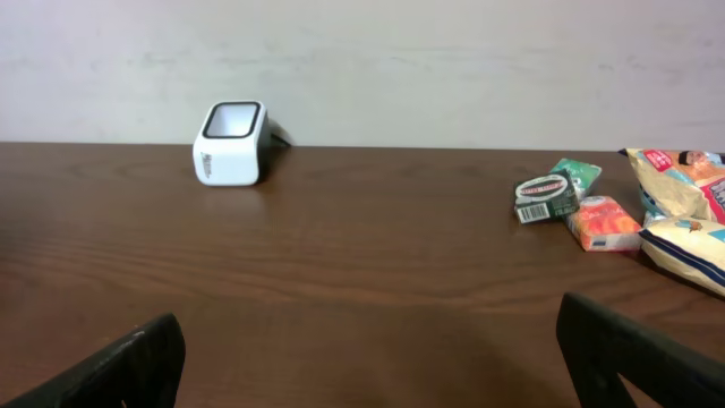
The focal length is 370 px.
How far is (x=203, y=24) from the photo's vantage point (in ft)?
1.797

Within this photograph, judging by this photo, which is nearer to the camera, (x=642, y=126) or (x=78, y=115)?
(x=642, y=126)

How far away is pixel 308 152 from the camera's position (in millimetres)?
605

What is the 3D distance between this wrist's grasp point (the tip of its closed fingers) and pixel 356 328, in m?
0.218

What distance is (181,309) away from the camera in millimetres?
323

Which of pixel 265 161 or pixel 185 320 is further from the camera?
pixel 265 161

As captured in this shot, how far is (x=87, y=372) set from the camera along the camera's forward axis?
0.065 m

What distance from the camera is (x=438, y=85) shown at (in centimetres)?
55.0

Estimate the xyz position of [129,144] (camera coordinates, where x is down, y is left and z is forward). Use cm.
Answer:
(-10.6, 41.9, 66.6)

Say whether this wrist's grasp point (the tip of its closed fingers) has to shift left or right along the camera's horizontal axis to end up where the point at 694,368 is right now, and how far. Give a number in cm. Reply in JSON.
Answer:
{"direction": "right", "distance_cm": 5.5}

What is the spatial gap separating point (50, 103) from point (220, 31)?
364 mm

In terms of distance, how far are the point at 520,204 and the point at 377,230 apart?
16.2 cm

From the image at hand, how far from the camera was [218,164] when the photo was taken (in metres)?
0.490

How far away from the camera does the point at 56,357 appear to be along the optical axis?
0.285 meters

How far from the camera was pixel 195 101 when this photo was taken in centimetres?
61.1

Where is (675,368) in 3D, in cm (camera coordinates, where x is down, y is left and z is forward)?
(2.8, -5.3, 6.1)

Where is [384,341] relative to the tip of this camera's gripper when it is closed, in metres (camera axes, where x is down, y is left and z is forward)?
(0.075, -0.020, 0.196)

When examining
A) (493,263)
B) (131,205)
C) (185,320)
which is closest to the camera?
(185,320)

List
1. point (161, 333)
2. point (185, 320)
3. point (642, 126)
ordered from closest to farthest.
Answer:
point (161, 333)
point (185, 320)
point (642, 126)

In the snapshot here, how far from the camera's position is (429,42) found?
1.713ft

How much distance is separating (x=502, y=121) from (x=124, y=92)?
2.052ft

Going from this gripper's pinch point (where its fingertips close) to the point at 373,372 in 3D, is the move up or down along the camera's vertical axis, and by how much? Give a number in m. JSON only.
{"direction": "down", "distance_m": 0.089}

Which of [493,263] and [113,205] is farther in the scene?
[113,205]

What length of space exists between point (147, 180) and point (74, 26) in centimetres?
28.2

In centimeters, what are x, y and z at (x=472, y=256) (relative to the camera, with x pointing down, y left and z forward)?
(5.5, -11.5, 37.3)

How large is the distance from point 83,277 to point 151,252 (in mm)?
63

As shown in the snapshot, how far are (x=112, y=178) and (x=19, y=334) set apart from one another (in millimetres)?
299
